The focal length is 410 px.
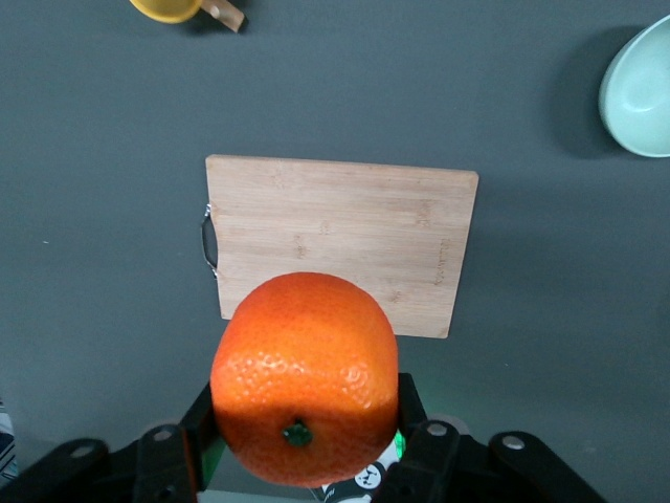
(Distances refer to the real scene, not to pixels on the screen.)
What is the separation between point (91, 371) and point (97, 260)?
0.733ft

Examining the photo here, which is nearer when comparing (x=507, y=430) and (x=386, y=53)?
(x=386, y=53)

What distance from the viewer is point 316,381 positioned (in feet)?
0.390

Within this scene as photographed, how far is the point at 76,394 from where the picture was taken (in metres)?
0.710

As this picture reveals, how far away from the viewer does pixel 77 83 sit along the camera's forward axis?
0.484m

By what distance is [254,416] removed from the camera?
0.121 meters

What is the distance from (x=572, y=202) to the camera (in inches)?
19.47

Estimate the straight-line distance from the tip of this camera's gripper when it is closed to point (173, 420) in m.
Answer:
0.662

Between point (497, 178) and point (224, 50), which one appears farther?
point (497, 178)

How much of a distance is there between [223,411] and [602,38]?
1.670ft

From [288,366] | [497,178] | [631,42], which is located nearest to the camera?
[288,366]

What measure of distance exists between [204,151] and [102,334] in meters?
0.362

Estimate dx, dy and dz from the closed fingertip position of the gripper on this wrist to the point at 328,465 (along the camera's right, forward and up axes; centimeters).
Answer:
(0.7, -3.8, -0.4)

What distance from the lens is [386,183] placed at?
49.0cm

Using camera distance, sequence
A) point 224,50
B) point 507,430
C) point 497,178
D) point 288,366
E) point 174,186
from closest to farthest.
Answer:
point 288,366 → point 224,50 → point 497,178 → point 174,186 → point 507,430

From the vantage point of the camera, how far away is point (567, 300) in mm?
550

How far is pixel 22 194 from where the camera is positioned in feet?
1.812

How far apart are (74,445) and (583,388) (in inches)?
27.10

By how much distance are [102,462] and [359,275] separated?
1.481ft

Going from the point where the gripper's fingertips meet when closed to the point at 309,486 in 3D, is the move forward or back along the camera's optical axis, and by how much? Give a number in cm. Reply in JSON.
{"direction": "back", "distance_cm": 2.9}

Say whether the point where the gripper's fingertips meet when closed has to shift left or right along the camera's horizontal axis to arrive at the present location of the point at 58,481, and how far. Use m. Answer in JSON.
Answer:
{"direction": "left", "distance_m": 0.055}

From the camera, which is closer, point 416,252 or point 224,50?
point 224,50

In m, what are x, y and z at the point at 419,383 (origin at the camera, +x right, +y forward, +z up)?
(0.127, 0.632, -0.198)

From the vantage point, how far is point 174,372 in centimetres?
66.7

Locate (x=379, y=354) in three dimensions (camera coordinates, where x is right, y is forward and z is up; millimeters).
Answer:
(13, 130, -32)

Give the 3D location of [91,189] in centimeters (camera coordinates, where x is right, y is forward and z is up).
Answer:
(-33.1, 54.1, 9.0)

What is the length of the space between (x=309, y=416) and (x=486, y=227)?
0.451 meters
